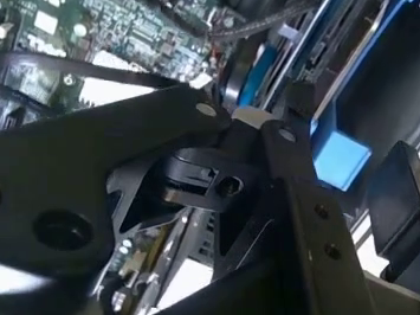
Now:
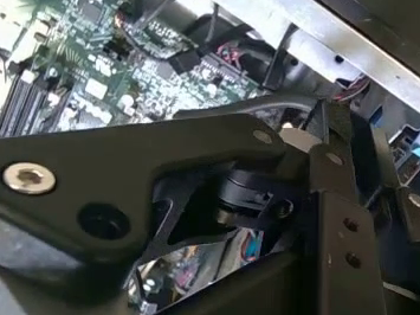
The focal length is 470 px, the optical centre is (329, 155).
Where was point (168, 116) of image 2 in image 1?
[126, 49]
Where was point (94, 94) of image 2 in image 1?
[44, 29]
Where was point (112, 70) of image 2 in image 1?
out of view
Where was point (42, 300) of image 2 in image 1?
on the gripper
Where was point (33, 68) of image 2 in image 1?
out of view
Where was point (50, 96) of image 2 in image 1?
out of view
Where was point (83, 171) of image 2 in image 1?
on the gripper
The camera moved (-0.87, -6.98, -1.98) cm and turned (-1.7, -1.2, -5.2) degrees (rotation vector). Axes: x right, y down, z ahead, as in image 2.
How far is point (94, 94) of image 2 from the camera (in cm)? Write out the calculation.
Same point in image 1: (44, 29)
Lens distortion: small
With the camera's turn undone = (44, 29) rotated by (1.7, 1.2, 5.2) degrees = (68, -9)
Shift in y = -9 - 94 = -103 px
Pixels from centre = -9 - 155 = -164 px
Depth = (focal length * move down - pixels from centre * move ahead) / shift = (470 * (-6.98) - (-164) * (-1.98)) / (-103) = (-3280.6 - 324.72) / (-103) = -3605.32 / (-103) = 35.0 cm
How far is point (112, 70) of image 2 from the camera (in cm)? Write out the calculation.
Same point in image 1: out of view, so can't triangulate
Estimated depth ~ 33.4 cm
